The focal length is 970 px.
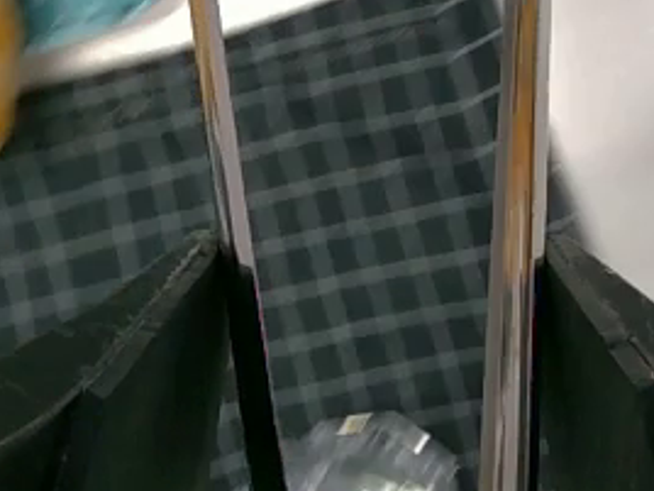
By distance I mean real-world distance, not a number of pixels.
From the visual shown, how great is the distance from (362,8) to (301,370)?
0.124 meters

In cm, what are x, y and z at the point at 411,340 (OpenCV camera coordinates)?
(2.8, 3.1, 32.6)

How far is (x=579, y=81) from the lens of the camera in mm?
310

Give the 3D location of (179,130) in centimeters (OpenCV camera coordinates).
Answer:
(-5.1, -4.0, 33.4)

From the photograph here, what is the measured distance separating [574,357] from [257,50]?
0.235 m

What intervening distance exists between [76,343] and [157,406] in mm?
12

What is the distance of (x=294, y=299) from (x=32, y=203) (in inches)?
3.94

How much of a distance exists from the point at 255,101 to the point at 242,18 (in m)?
0.029

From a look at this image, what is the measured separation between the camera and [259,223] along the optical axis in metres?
0.333

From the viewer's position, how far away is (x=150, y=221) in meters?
0.339

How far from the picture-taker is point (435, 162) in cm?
31.9

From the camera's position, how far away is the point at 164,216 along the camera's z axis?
1.110 feet

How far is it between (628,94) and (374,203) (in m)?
0.091

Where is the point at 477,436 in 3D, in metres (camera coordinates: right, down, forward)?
(0.049, 0.061, 0.321)

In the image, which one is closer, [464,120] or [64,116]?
[464,120]

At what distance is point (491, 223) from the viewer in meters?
0.317

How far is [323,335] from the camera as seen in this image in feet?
1.088

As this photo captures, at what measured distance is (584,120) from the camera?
31.2 cm

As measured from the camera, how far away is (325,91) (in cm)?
32.4
